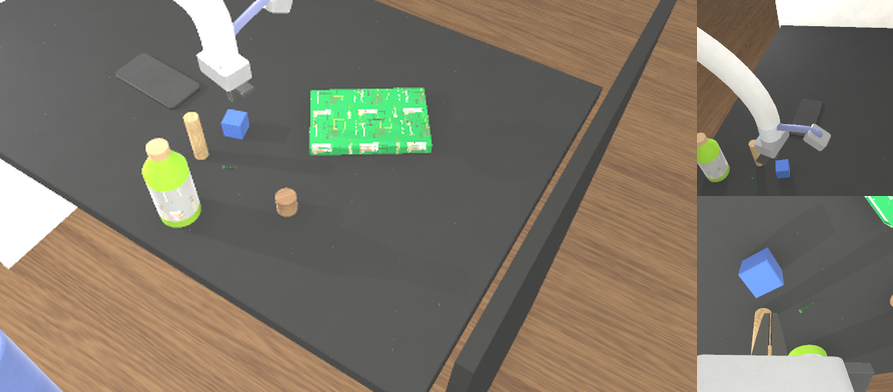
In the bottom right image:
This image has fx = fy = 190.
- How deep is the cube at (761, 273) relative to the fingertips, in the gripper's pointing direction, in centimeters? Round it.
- 5 centimeters
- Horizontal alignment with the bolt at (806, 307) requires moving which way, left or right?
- Right
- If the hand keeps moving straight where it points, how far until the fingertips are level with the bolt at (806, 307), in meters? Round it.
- 0.08 meters
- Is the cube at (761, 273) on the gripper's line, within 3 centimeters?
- Yep
